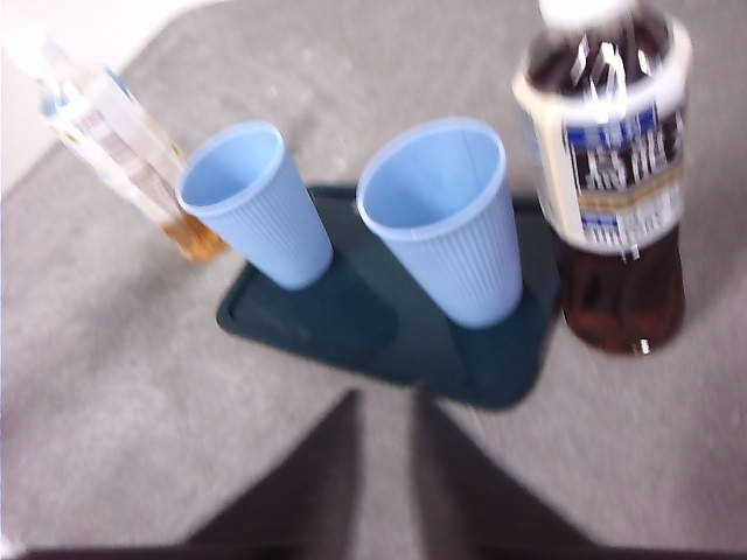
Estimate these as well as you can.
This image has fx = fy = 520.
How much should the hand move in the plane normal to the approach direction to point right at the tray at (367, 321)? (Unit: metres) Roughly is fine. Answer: It's 0.01 metres to the left and 0.09 metres down.
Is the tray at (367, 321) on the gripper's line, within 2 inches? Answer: no
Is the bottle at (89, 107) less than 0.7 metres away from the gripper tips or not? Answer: yes
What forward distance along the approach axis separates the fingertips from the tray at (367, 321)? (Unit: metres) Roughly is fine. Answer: I'd say 0.22 metres.
